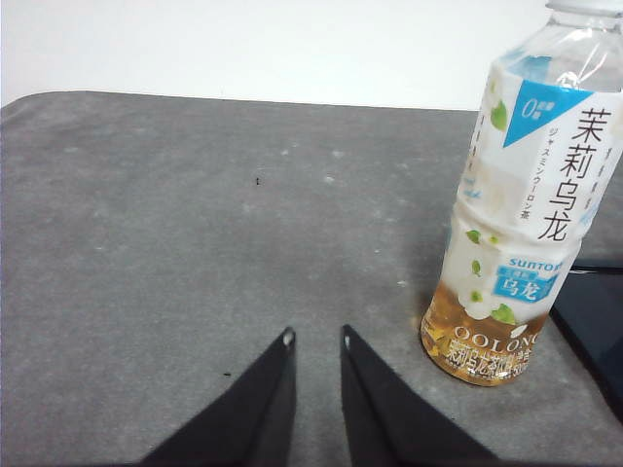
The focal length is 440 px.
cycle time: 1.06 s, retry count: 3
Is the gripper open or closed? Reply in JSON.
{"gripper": "open"}
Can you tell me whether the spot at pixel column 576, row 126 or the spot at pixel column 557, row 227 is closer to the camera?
the spot at pixel column 576, row 126
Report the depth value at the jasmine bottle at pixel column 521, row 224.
20 centimetres
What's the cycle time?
1.06 s
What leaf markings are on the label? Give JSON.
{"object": "bottle label", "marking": "small green leaves"}
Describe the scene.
A mostly bare, dark grey surface stretches back to a pale, plain background. A labelled plastic drink bottle with some amber liquid stands on the right, next to a dark flat object at the edge. Two blurry dark gripper tips point in from the bottom.
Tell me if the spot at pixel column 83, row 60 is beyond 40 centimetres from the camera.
yes
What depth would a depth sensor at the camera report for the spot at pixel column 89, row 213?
39 centimetres
